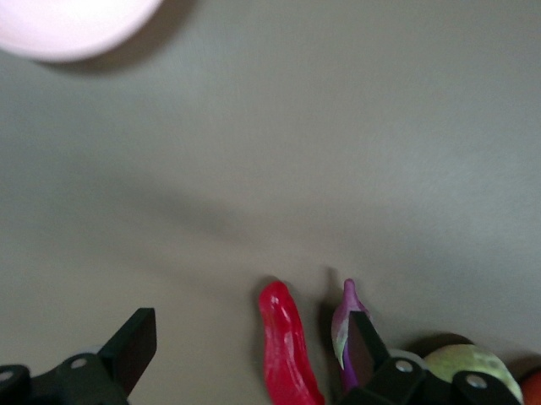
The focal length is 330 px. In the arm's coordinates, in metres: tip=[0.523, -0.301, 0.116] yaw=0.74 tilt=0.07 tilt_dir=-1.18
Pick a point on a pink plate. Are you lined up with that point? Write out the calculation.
Pink plate: pixel (40, 29)
Going straight down, the gripper lands at: (264, 257)
Offset right in the picture ≈ -0.158 m
Offset up in the picture ≈ 0.181 m
Picture right, in the arm's axes = (cos(yaw), sin(yaw)) = (cos(0.74), sin(0.74)) = (0.738, 0.674)
Picture up, in the arm's axes = (-sin(yaw), cos(yaw)) = (-0.674, 0.738)
Move = offset right * picture right + offset up * picture up = -0.158 * (0.738, 0.674) + 0.181 * (-0.674, 0.738) = (-0.239, 0.027) m
New position = tip + move = (0.523, -0.301) + (-0.239, 0.027) = (0.284, -0.274) m
Distance to move = sqrt((-0.239)^2 + 0.027^2) = 0.241 m
Lined up (within 0.02 m)? 0.241 >= 0.02, so no
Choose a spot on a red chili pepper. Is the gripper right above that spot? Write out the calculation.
Red chili pepper: pixel (292, 384)
Going straight down, the gripper lands at: (264, 257)
Offset right in the picture ≈ 0.021 m
Offset up in the picture ≈ -0.098 m
Picture right, in the arm's axes = (cos(yaw), sin(yaw)) = (cos(0.74), sin(0.74)) = (0.738, 0.674)
Picture up, in the arm's axes = (-sin(yaw), cos(yaw)) = (-0.674, 0.738)
Move = offset right * picture right + offset up * picture up = 0.021 * (0.738, 0.674) + (-0.098) * (-0.674, 0.738) = (0.082, -0.058) m
New position = tip + move = (0.523, -0.301) + (0.082, -0.058) = (0.605, -0.359) m
Distance to move = sqrt(0.082^2 + (-0.058)^2) = 0.100 m
Lined up (within 0.02 m)? 0.100 >= 0.02, so no
